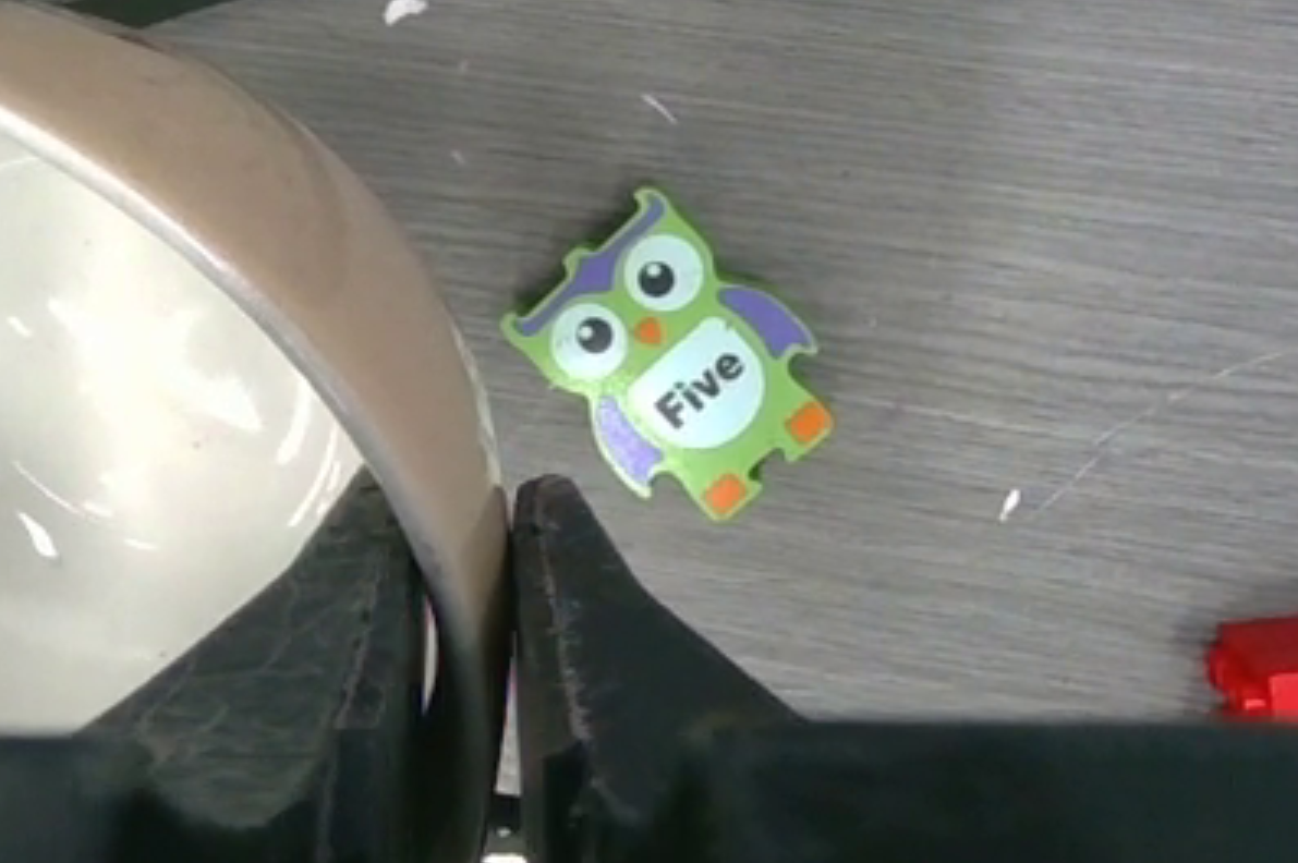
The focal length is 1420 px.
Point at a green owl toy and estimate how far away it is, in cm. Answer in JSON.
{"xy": [665, 341], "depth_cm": 32.0}
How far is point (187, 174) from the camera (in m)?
0.110
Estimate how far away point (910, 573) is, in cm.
33.8
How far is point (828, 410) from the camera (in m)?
0.335
